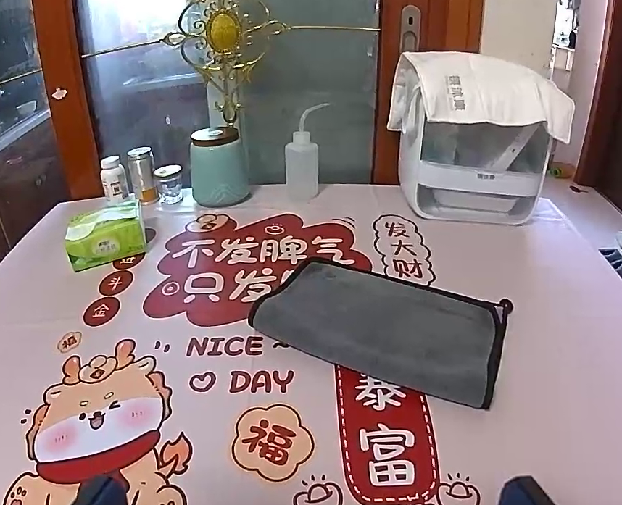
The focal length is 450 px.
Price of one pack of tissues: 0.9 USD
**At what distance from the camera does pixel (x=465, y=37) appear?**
0.76 metres

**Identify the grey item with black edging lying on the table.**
It is a folded cloth or towel.

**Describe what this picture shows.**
A table with a cartoon-printed cover holds a folded grey cloth, a green tissue pack, several bottles and jars, and a white appliance draped with a white cloth, in front of a wood-framed glass door.

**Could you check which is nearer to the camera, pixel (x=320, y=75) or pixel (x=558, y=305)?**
pixel (x=558, y=305)

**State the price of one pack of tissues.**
0.9 USD

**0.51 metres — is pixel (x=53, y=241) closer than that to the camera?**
no

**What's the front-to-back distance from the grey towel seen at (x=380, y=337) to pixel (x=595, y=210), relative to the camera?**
2.17 metres

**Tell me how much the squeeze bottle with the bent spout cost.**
Can't tell from the photo.

